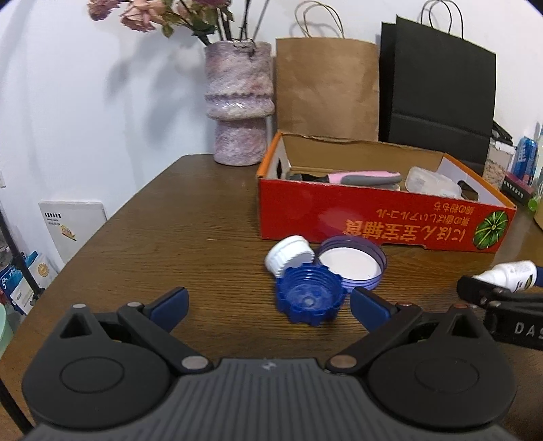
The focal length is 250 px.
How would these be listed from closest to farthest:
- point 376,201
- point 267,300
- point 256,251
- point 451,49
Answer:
point 267,300 < point 376,201 < point 256,251 < point 451,49

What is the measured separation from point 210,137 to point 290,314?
1.656ft

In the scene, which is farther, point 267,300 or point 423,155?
point 423,155

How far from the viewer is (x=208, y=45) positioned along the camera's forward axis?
0.361m

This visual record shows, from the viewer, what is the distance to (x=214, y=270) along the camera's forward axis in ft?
0.778

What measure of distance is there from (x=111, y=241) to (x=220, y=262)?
0.152m

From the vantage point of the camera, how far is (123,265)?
0.776 feet

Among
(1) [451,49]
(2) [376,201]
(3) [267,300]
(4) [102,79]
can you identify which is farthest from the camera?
(4) [102,79]

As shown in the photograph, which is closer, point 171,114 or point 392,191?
point 392,191

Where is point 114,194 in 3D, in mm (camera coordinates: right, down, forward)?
(-491, -102, 686)

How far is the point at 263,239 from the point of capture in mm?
277

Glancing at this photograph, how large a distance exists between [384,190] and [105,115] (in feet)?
2.342

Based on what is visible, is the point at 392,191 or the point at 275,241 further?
the point at 275,241

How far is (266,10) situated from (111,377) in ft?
2.018

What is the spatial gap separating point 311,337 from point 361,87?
0.449 meters

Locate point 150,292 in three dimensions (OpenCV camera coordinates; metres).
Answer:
(-0.109, 0.060, 0.208)

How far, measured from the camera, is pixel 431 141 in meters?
0.405

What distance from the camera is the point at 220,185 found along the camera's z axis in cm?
40.9

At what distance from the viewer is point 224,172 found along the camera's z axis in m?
0.457

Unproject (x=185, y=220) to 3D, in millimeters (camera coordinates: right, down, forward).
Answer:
(-109, -8, 313)

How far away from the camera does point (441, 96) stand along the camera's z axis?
357 mm

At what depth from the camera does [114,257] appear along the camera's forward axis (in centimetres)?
24.7

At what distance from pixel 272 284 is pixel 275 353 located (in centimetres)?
7.0
